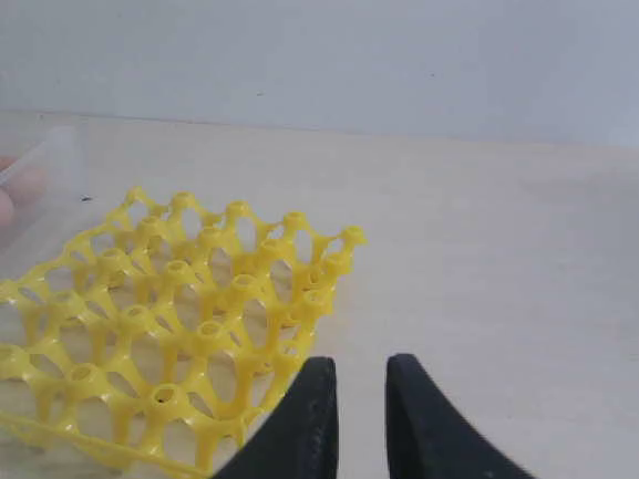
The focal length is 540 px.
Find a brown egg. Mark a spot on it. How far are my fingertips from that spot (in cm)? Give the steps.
Where the fingertips would meet: pixel (359, 397), depth ≈ 12.0 cm
Brown egg: pixel (26, 187), depth ≈ 45.1 cm
Ahead = object depth - fingertip depth = 45.1 - 12.0 = 33.1 cm
Right of the fingertips ≈ -26.9 cm
Down from the fingertips ≈ -8.0 cm
Total distance = sqrt(ahead^2 + right^2 + down^2) = sqrt(33.1^2 + (-26.9)^2 + (-8.0)^2) = 43.4 cm
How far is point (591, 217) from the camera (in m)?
0.554
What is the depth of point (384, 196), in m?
0.564
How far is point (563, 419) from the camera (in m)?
0.337
